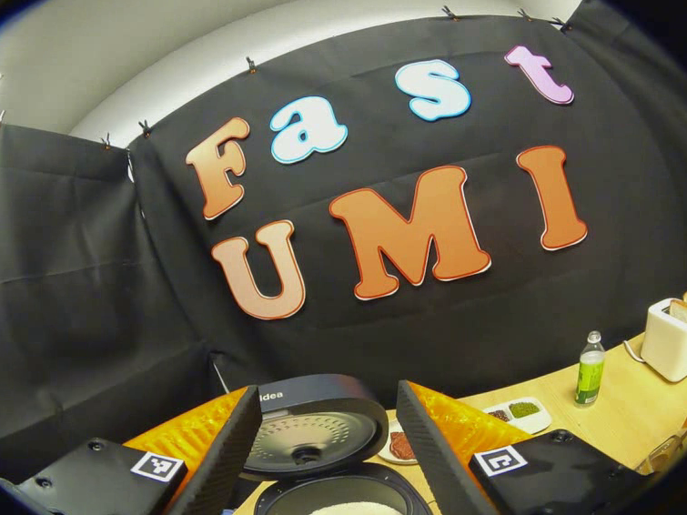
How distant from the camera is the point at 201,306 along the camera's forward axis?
99.4 centimetres

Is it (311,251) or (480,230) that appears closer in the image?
(480,230)

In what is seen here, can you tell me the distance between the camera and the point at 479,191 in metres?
0.676

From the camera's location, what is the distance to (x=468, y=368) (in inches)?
28.70

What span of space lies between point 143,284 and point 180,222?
31.0 centimetres

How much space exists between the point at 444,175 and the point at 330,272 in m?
0.431

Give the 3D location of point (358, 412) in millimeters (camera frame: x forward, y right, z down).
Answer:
(277, 20, 192)

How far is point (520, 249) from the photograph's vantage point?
0.664 metres

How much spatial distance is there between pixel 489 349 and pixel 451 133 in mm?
676

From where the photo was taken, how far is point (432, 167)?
69.9 centimetres

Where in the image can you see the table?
(625, 411)

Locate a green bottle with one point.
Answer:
(590, 370)

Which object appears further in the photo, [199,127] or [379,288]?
[199,127]

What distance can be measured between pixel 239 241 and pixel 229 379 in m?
0.651

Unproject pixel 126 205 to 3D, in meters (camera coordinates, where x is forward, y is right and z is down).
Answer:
(0.919, -0.864, -0.249)

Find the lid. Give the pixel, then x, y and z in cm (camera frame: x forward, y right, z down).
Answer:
(312, 426), at (30.1, -3.3, 23.5)

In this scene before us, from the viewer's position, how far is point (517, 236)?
0.662m

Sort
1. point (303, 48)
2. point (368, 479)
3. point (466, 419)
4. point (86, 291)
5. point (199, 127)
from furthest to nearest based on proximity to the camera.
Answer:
point (199, 127)
point (303, 48)
point (86, 291)
point (368, 479)
point (466, 419)

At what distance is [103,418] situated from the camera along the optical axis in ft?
1.486

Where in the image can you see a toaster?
(674, 338)

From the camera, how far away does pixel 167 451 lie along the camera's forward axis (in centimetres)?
6.8
